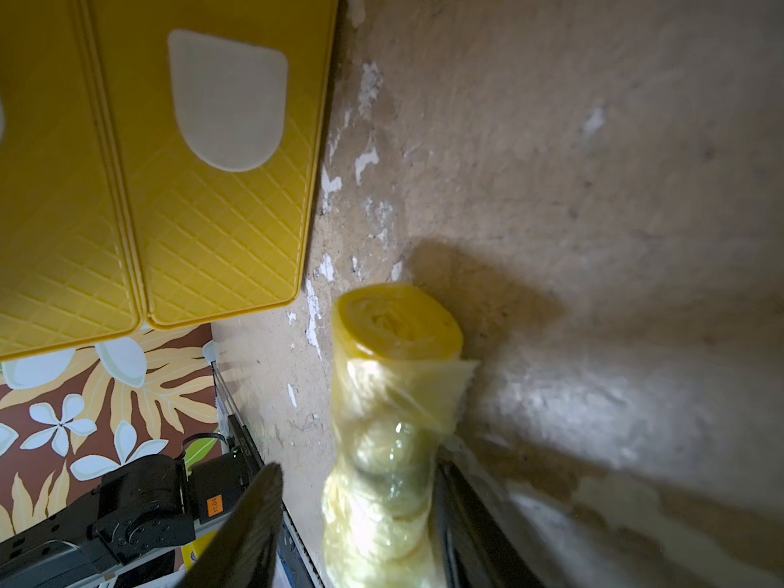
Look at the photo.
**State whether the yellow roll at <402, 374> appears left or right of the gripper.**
I'd say right.

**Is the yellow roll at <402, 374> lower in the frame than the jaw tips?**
No.

